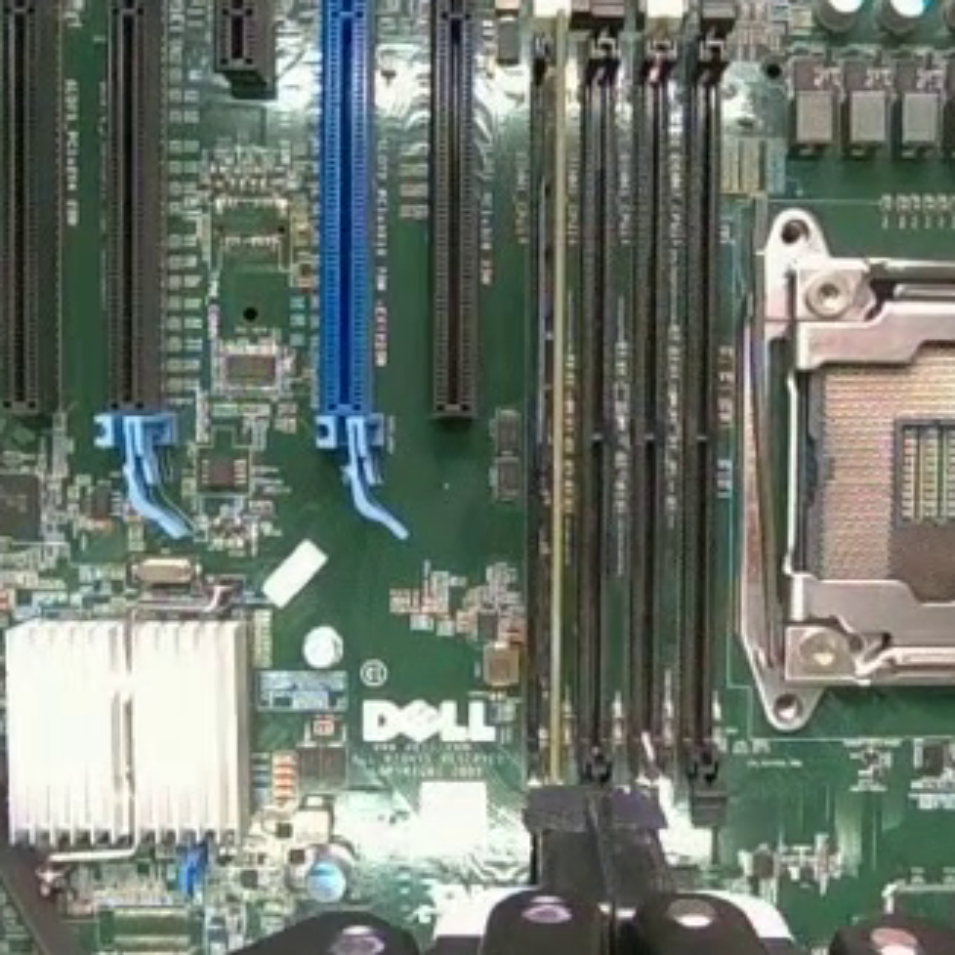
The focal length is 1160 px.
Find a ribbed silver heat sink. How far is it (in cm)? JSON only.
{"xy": [127, 727], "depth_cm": 22.0}
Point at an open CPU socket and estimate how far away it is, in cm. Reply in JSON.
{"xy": [935, 464], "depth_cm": 22.8}
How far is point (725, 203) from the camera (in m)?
0.228
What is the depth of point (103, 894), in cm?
22.7
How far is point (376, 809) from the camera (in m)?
0.229
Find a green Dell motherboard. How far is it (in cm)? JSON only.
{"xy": [326, 610], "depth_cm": 22.8}
